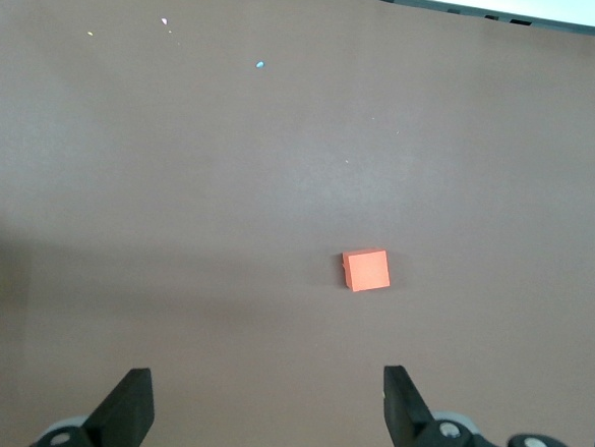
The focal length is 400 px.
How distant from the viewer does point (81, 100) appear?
66.5 cm

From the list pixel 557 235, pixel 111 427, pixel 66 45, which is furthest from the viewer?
pixel 557 235

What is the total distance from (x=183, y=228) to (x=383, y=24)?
495 millimetres

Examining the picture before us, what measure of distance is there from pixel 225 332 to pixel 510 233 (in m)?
0.538

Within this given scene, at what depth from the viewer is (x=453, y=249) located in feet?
2.299

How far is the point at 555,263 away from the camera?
0.708 m

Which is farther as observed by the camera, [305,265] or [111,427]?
[305,265]

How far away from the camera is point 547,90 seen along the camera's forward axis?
0.697 meters

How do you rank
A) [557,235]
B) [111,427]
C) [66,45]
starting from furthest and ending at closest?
[557,235] > [66,45] > [111,427]

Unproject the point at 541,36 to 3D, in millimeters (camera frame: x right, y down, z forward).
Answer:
(430, -330, 694)

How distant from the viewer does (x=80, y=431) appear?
0.106 metres

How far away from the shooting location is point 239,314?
0.691m

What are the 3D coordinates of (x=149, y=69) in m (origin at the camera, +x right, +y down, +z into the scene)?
(-0.253, -0.262, 0.670)

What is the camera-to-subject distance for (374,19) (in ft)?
2.239

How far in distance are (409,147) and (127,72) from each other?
1.645 feet

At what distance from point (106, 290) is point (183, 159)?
0.265 m

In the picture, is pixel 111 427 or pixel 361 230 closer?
pixel 111 427

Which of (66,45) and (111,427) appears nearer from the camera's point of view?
(111,427)

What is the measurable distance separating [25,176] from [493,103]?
82.4cm

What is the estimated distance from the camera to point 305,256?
2.271 ft

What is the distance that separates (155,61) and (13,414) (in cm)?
66.5

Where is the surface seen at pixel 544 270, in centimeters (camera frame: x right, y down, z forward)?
(44.7, 8.5, 70.8)

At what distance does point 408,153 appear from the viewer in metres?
0.693
